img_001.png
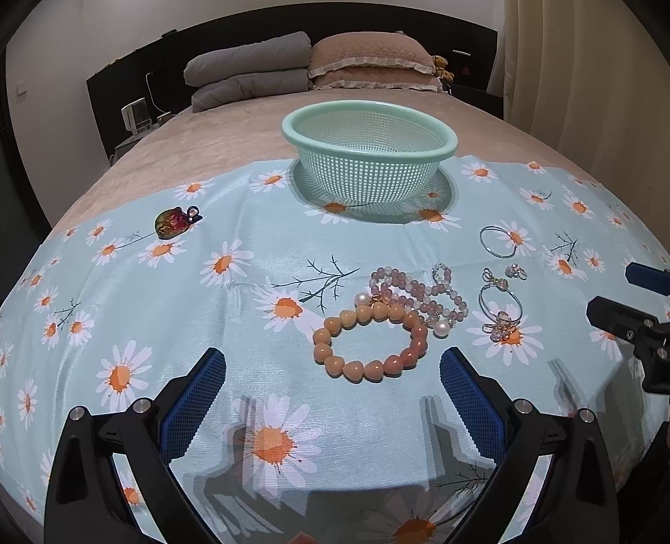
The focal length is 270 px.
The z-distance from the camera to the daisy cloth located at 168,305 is 0.19 m.
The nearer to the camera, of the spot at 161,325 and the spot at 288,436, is the spot at 288,436.
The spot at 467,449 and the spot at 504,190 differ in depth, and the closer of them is the spot at 467,449.
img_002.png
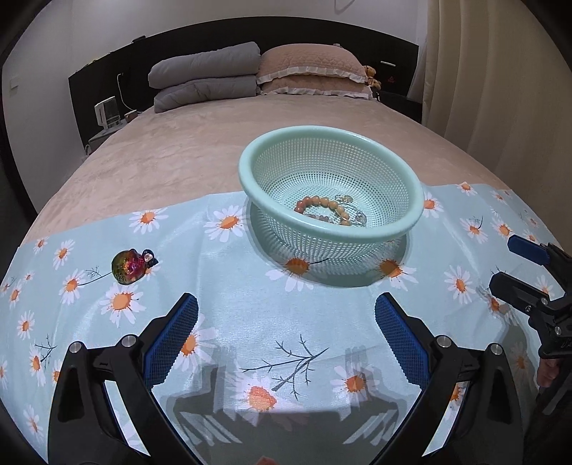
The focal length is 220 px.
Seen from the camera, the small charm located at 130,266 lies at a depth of 0.20 m.
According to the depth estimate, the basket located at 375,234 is 0.16 m from the camera.
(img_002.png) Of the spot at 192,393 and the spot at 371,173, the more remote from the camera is the spot at 371,173.
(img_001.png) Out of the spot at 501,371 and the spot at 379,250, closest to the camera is the spot at 501,371.
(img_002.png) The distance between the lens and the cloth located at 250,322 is 0.18 m.
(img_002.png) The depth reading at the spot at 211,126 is 0.58 m.
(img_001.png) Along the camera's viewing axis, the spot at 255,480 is 0.11 m out.
